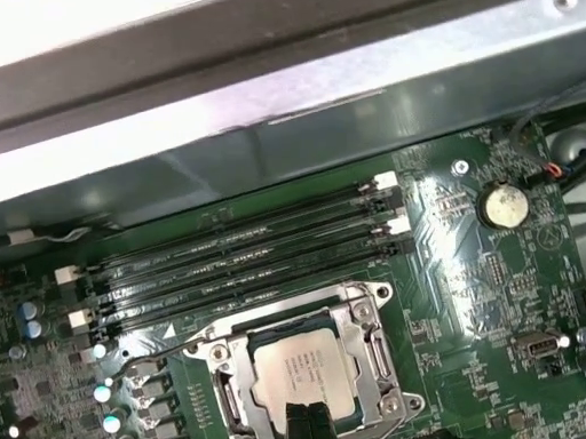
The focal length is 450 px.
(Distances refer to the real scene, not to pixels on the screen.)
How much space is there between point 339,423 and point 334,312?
52mm

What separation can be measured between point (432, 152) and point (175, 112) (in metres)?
0.174

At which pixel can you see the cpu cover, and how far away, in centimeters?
(378, 356), 20.7 centimeters

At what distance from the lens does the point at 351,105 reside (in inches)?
4.78

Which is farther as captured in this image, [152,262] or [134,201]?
[152,262]

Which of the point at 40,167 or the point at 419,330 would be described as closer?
the point at 40,167

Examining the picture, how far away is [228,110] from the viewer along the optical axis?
0.221 feet

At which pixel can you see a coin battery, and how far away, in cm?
[505,204], 21.2 cm

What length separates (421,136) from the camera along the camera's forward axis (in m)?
0.207

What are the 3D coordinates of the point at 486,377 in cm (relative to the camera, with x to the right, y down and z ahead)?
(9.3, 7.6, 21.4)

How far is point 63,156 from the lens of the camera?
0.067 metres

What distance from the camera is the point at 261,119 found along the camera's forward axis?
68 millimetres

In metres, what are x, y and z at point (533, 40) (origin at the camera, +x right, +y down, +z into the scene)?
(0.036, -0.027, 0.070)

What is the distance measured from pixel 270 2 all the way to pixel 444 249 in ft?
0.571

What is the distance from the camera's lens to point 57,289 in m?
0.212

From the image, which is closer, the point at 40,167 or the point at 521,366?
the point at 40,167

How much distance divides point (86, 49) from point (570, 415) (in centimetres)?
25.1

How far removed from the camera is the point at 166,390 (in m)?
0.206

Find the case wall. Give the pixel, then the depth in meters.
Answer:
[259,93], 0.067 meters

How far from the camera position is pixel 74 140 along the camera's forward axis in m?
0.067
